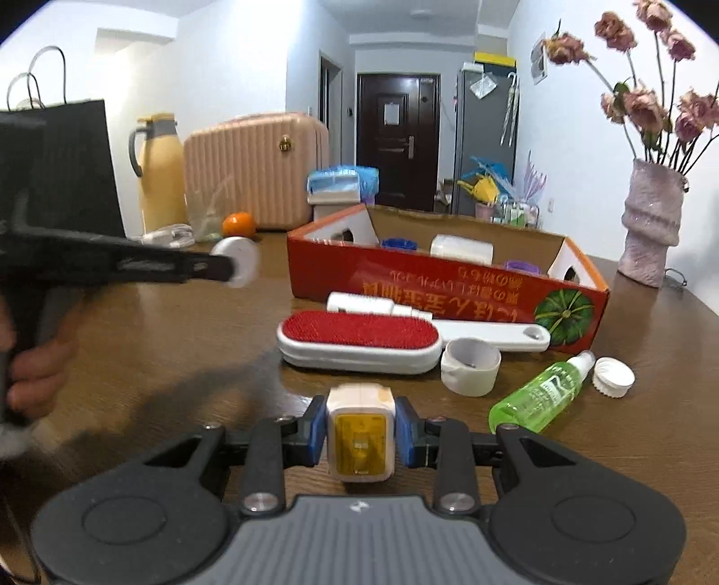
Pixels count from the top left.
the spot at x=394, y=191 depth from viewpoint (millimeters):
4619
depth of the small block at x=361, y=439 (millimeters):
124
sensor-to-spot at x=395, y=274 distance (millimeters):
313
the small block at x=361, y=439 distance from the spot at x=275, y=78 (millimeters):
3093
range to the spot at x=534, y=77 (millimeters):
1655
